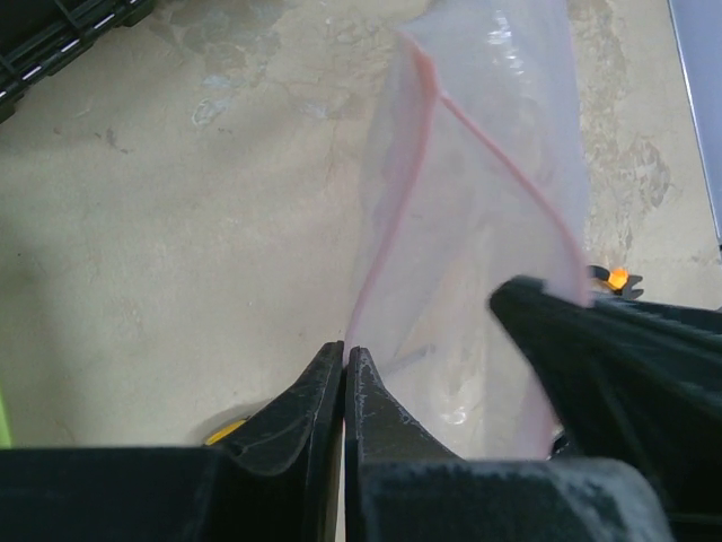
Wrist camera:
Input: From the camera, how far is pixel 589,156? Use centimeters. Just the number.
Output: 50.3
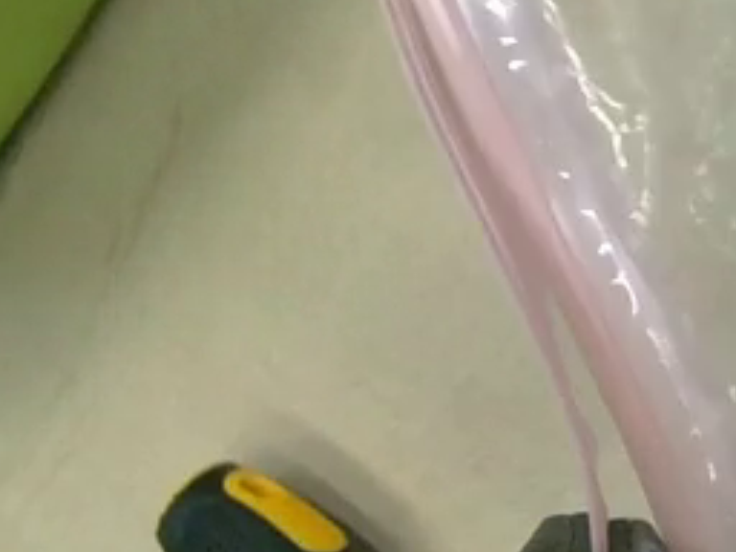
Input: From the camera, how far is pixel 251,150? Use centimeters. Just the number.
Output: 28.7
